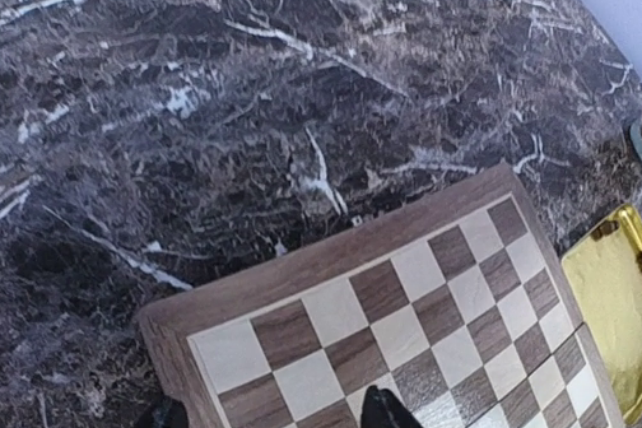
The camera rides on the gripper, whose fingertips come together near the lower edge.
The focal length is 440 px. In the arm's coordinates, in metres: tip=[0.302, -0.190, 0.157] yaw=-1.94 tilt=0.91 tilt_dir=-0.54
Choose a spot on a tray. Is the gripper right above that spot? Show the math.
Tray: pixel (617, 274)
Spot straight below the gripper: (221, 401)
Gap right in the picture: about 0.375 m
Gap up in the picture: about 0.071 m
Picture right, in the arm's axes = (cos(yaw), sin(yaw)) = (cos(-1.94), sin(-1.94)) = (-0.361, -0.933)
Picture up, in the arm's axes = (-sin(yaw), cos(yaw)) = (0.933, -0.361)
Move = gap right * picture right + gap up * picture up = 0.375 * (-0.361, -0.933) + 0.071 * (0.933, -0.361) = (-0.069, -0.376) m
Goal = tip + move = (0.302, -0.190) + (-0.069, -0.376) = (0.233, -0.566) m
Distance to move = sqrt((-0.069)^2 + (-0.376)^2) = 0.382 m
Lined up (within 0.02 m)? 0.382 >= 0.02, so no
